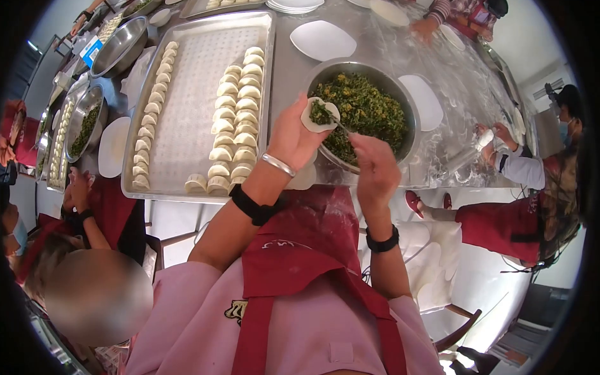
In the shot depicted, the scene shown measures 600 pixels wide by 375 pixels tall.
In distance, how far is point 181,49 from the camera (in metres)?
0.428

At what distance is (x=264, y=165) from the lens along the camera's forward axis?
0.876ft

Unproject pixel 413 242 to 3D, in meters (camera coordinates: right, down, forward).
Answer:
(0.397, 0.194, 0.582)

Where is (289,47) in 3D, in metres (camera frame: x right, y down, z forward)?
(-0.028, -0.415, 0.471)

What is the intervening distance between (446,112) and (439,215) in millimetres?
700

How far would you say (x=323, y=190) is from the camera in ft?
1.730

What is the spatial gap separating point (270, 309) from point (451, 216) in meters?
1.127

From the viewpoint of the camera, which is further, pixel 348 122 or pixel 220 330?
pixel 348 122

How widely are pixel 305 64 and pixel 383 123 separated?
0.268 metres

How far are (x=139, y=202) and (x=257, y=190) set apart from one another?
0.595 meters

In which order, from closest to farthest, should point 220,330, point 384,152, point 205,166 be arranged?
point 220,330 → point 384,152 → point 205,166

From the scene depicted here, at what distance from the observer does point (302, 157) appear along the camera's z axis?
0.922 ft

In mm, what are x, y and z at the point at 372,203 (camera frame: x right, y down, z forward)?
(110, 24, 283)

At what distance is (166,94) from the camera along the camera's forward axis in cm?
41.9

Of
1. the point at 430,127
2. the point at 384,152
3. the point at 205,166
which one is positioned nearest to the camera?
the point at 384,152

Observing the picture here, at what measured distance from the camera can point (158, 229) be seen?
100.7 cm

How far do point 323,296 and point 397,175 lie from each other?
0.194m

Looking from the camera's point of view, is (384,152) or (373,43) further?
(373,43)

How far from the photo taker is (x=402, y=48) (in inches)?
20.54

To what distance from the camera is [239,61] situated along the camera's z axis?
0.445 m

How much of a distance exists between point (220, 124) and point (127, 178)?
11.83 inches

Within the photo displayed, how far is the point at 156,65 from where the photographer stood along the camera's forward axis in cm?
39.6
